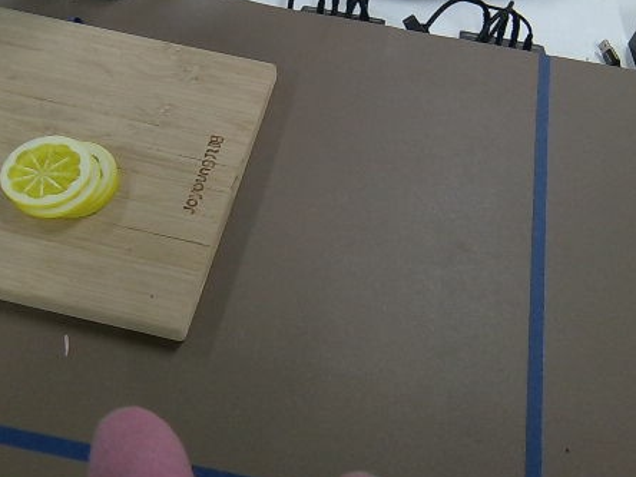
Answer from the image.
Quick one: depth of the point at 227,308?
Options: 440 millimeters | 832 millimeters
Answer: 440 millimeters
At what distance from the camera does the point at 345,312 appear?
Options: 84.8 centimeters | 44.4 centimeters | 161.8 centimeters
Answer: 44.4 centimeters
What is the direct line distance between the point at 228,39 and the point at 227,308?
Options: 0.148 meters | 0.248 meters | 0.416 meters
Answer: 0.248 meters
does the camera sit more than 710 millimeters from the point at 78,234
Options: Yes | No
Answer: No
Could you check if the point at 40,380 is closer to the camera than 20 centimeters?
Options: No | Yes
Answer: No
